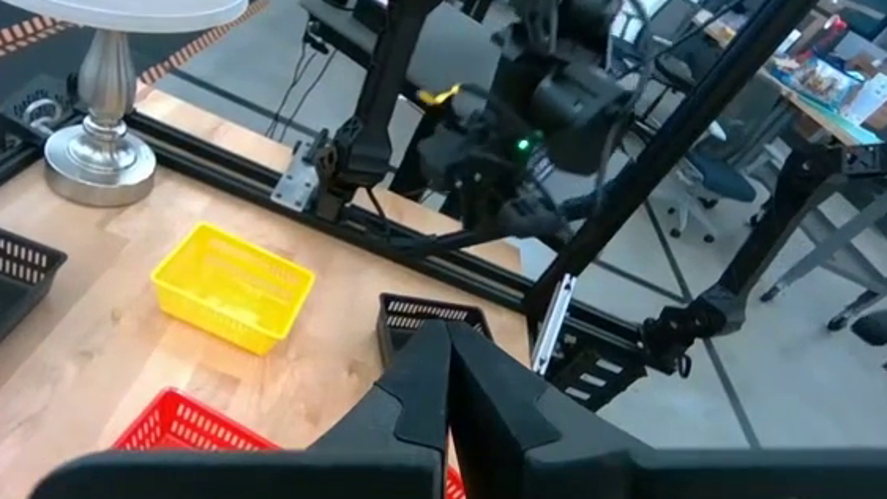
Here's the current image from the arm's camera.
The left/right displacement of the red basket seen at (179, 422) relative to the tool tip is 8 in to the left.
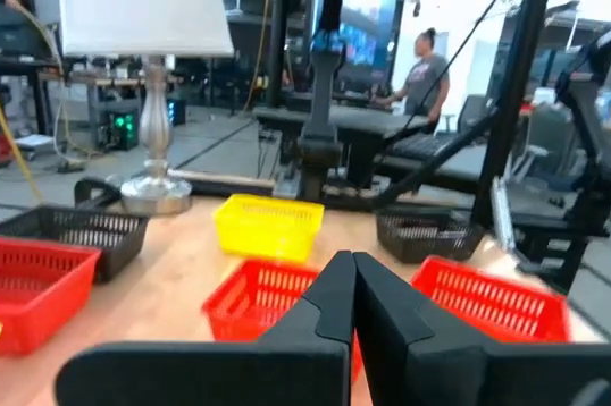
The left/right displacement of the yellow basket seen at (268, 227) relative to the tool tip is 3 in to the left.
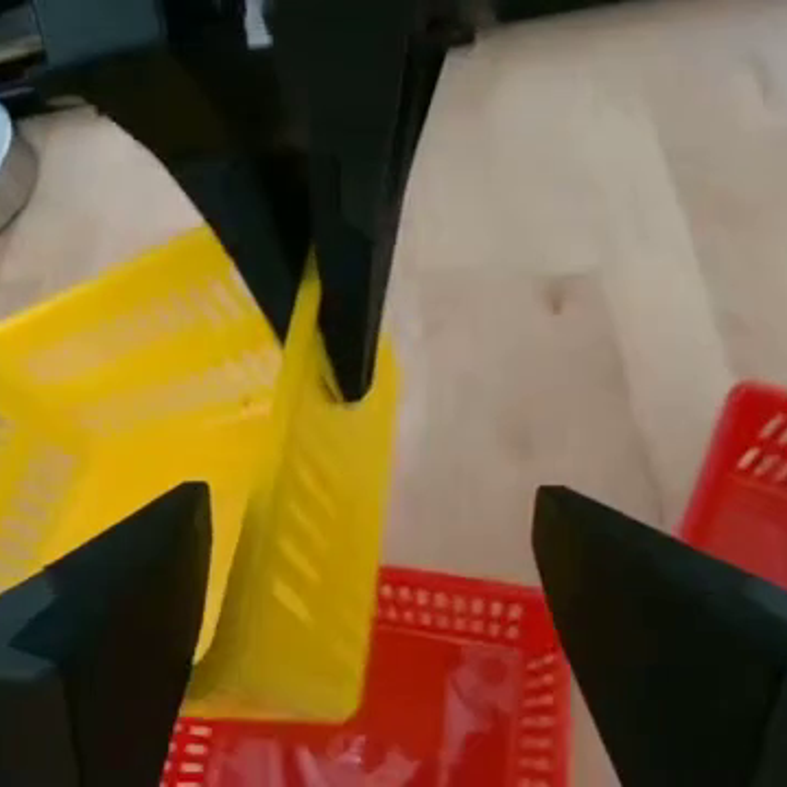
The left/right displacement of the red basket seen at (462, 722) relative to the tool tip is 2 in to the right.
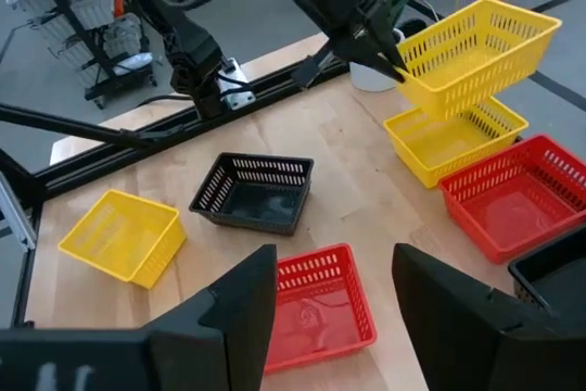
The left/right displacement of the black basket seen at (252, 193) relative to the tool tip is 3 in to the left.
